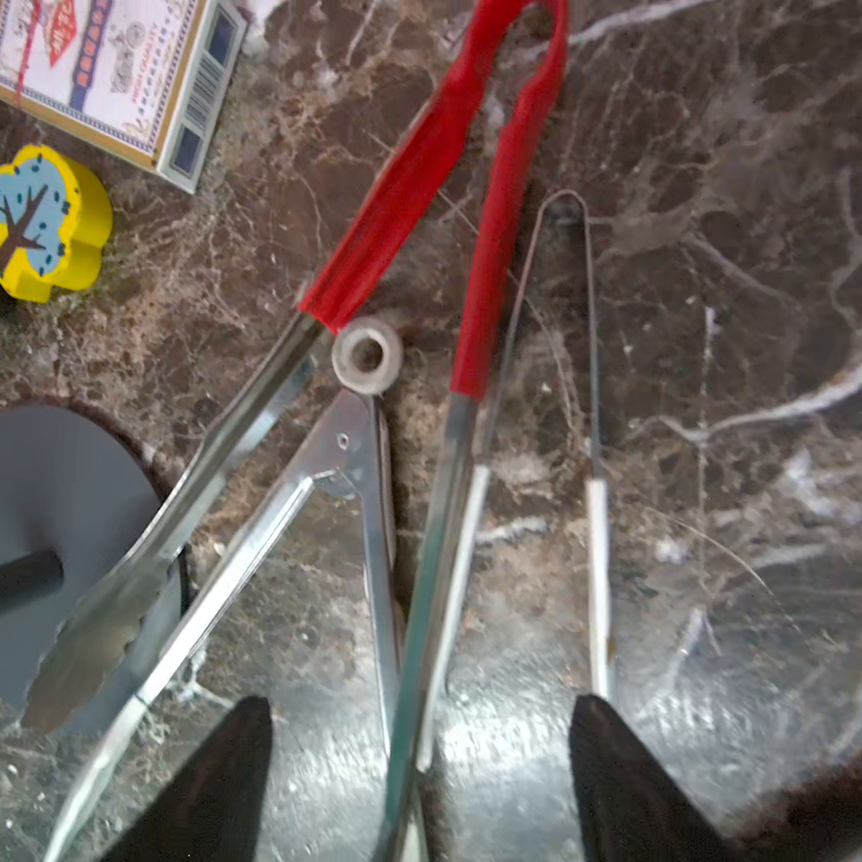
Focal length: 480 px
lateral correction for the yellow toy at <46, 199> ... Left.
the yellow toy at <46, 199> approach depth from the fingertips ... 0.14 m.
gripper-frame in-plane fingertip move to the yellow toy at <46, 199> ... 0.15 m to the left; 0.08 m up.
